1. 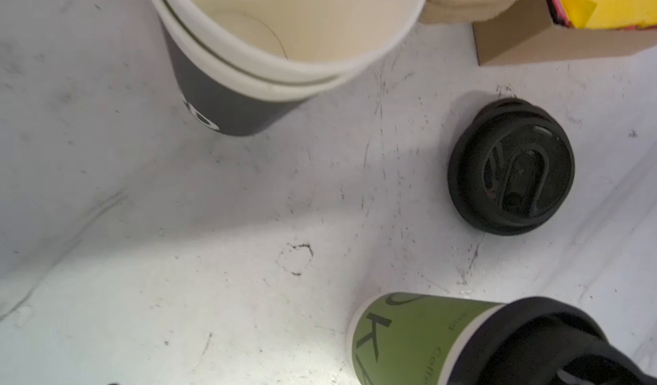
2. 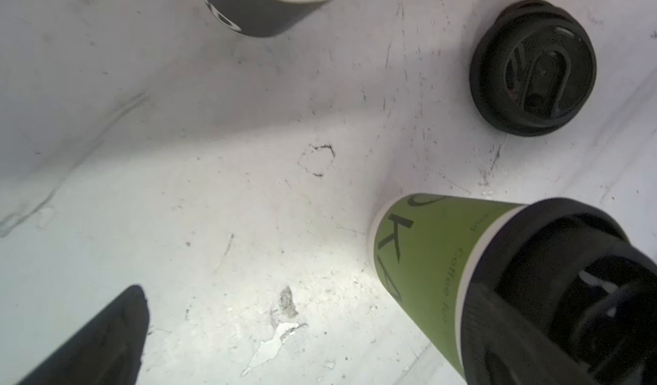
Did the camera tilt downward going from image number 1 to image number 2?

Yes

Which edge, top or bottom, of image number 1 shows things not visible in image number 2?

Top

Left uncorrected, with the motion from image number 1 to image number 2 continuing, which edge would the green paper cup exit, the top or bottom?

Top

